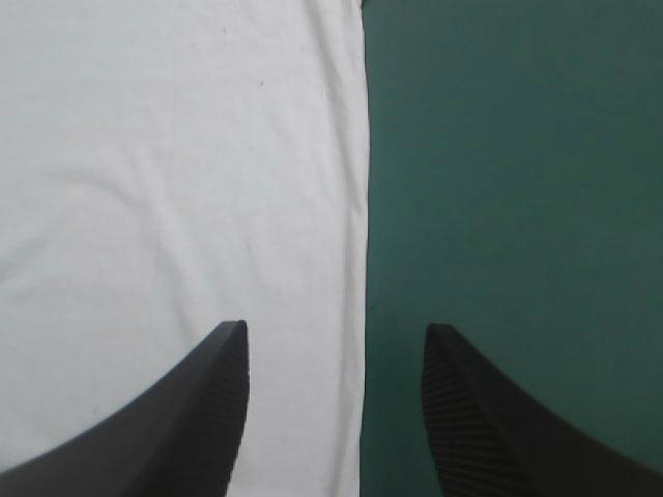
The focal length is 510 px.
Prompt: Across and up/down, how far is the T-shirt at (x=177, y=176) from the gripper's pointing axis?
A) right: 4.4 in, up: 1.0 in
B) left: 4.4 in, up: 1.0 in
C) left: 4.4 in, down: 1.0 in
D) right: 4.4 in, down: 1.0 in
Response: C

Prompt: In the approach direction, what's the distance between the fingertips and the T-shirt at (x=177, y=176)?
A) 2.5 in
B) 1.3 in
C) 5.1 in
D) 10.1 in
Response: D

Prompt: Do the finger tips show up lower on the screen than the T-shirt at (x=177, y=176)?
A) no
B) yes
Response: B

